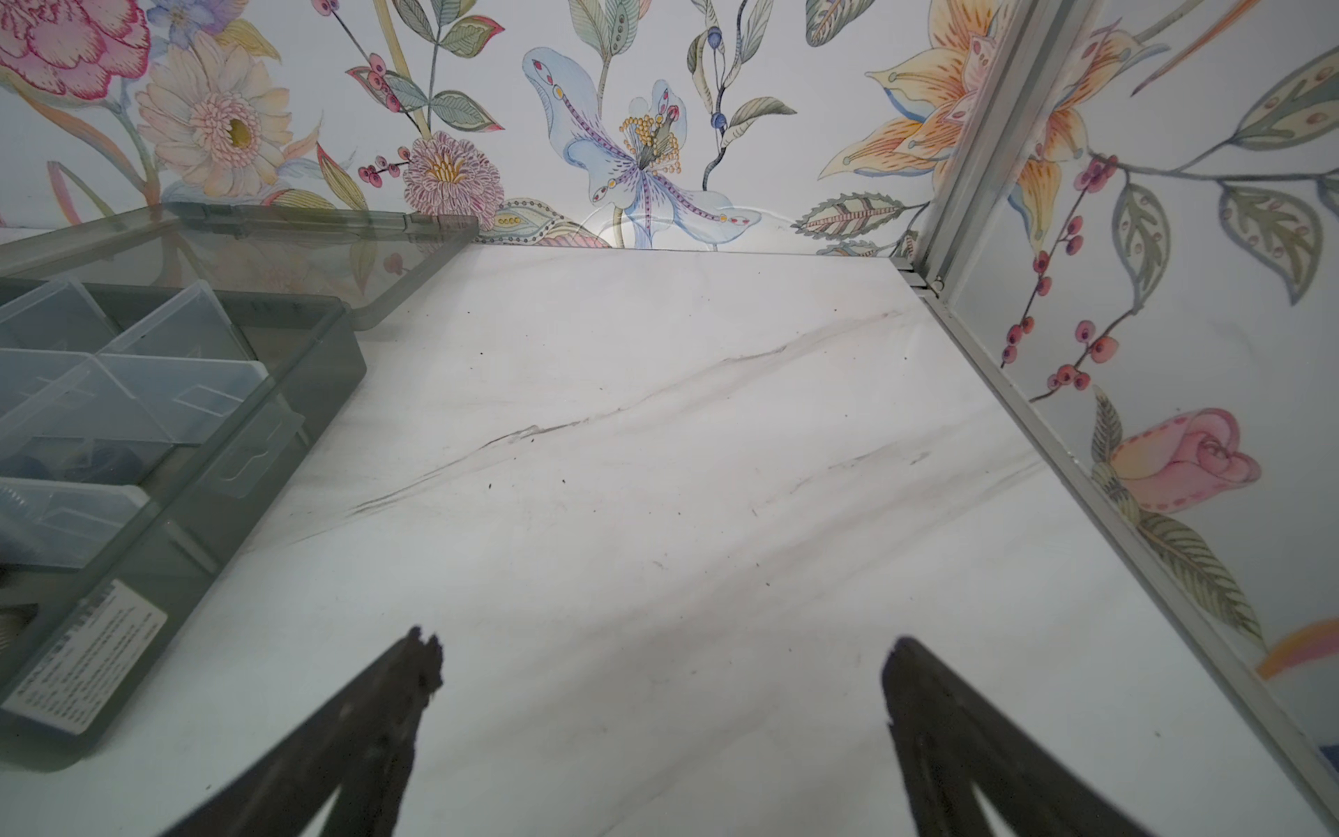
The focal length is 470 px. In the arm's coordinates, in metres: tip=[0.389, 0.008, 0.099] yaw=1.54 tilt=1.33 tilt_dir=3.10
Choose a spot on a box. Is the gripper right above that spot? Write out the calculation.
Box: pixel (239, 464)
Going straight down, the gripper lands at: (637, 786)
Error right in the picture ≈ -0.164 m
Error up in the picture ≈ 0.090 m
Picture right, in the arm's axes = (cos(yaw), sin(yaw)) = (cos(1.54), sin(1.54)) = (0.031, 1.000)
Picture up, in the arm's axes = (-sin(yaw), cos(yaw)) = (-1.000, 0.031)
Move = error right * picture right + error up * picture up = -0.164 * (0.031, 1.000) + 0.090 * (-1.000, 0.031) = (-0.095, -0.161) m
Target = tip + move = (0.389, 0.008) + (-0.095, -0.161) = (0.294, -0.153) m
Distance to move = sqrt((-0.095)^2 + (-0.161)^2) = 0.187 m
Lined up (within 0.02 m)? 0.187 >= 0.02, so no
